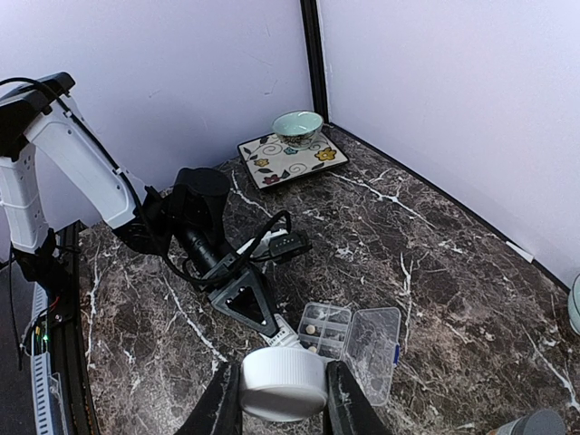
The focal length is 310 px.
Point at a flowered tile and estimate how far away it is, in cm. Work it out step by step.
Pixel: (273, 163)
Opposite edges: (246, 167), (330, 142)
Size in the image = √((330 − 246)² + (167 − 142)²) = 88 px
Real size ≈ 20.6 cm
Depth = focal length × real size / size in the image = 310 × 20.6 / 88 = 72.6 cm
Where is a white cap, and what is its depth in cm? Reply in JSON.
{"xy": [283, 384], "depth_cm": 7.6}
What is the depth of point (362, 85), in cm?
66.7
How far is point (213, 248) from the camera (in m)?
0.40
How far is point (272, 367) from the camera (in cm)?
7.9
